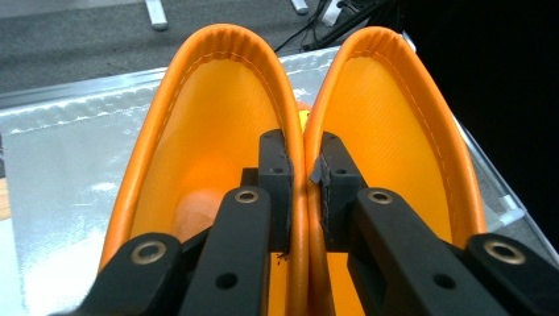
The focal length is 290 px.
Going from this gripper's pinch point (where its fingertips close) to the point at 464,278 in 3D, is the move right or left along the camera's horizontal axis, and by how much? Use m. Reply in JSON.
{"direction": "right", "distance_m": 0.029}

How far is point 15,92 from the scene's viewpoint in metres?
1.069

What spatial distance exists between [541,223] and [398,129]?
136.4cm

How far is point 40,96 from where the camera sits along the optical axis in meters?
1.077

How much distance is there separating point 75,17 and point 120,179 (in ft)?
4.786

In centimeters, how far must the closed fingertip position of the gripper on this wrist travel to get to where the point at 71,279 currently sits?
20.9

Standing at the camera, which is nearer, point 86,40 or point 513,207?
point 513,207

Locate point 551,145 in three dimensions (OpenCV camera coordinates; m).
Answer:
(0.969, -0.046, 1.012)

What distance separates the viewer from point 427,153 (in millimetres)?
177

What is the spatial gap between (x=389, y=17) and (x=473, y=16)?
1.058ft

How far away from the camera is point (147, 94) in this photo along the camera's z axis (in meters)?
0.274

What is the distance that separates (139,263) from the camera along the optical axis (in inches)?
2.17

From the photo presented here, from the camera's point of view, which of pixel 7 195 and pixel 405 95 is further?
pixel 7 195

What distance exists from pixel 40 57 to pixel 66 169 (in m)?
1.308

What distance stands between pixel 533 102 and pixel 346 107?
1230 millimetres

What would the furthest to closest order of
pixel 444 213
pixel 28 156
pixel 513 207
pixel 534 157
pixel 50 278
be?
pixel 534 157 → pixel 513 207 → pixel 28 156 → pixel 50 278 → pixel 444 213

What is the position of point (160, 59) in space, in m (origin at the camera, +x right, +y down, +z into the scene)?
(-0.543, -0.448, 1.296)

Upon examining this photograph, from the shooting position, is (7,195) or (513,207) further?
(513,207)

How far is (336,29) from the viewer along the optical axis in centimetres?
138.2

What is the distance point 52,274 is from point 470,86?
144.6 cm

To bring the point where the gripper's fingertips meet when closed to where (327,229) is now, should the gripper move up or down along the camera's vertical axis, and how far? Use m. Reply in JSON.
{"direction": "down", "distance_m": 0.026}

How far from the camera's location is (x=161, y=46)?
1328 mm

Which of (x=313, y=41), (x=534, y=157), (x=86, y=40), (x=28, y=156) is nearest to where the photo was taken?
(x=28, y=156)

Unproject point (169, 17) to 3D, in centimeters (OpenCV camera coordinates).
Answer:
(-54.5, -69.6, 140.7)

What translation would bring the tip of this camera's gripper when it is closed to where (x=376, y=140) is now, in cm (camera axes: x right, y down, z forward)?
(5.7, -0.7, 7.5)

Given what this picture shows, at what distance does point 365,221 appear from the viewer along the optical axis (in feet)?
0.231

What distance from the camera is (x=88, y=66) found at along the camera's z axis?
3.949 feet
